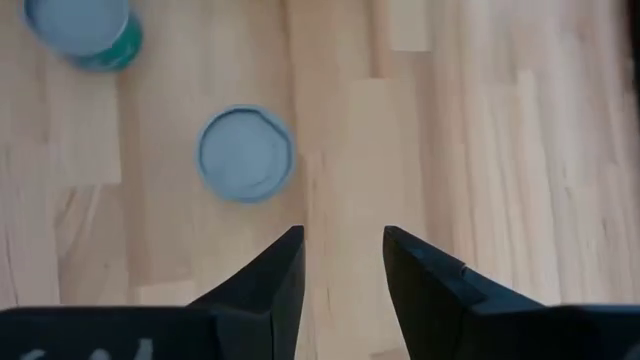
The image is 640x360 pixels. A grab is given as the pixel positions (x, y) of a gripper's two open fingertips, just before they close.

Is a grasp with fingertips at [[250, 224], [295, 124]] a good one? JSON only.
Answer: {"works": true}

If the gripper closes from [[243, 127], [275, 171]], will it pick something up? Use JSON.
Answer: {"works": false, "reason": "too_narrow"}

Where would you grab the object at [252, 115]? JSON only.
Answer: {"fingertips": [[185, 158], [302, 161]]}

